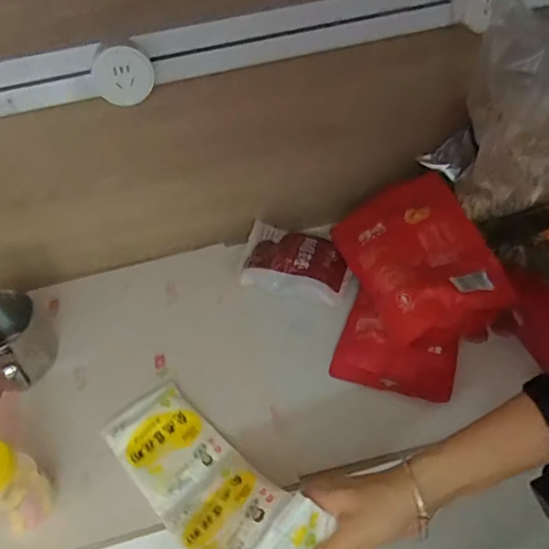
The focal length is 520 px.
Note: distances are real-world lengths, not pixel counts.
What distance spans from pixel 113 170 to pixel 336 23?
11.98 inches

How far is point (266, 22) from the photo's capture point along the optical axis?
524 mm

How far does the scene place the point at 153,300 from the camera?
0.65 metres

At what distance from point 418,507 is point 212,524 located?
0.17 m

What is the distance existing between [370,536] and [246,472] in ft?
0.40

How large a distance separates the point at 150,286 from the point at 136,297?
0.02m

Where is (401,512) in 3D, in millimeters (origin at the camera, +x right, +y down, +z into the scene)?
(91, 170, 377)

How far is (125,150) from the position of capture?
0.60m

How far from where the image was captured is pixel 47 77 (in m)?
0.50

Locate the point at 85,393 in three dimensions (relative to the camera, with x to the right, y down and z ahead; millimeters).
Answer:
(-217, 136, 583)

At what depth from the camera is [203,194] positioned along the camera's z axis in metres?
0.70

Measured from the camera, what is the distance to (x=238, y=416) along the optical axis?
55.9cm

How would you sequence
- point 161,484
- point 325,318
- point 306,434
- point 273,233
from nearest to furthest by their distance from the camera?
point 161,484 → point 306,434 → point 325,318 → point 273,233

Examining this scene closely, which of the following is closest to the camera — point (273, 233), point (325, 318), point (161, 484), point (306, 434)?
point (161, 484)

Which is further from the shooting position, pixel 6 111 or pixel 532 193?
pixel 532 193

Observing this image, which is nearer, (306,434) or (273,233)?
(306,434)

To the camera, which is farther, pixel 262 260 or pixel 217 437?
pixel 262 260

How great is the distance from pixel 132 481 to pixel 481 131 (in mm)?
590

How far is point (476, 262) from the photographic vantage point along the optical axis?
0.59m

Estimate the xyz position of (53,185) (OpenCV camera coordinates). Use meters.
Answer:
(-0.268, -0.107, 0.611)

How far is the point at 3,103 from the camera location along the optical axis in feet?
1.68

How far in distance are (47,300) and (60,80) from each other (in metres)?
0.30

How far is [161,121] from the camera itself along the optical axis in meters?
0.59
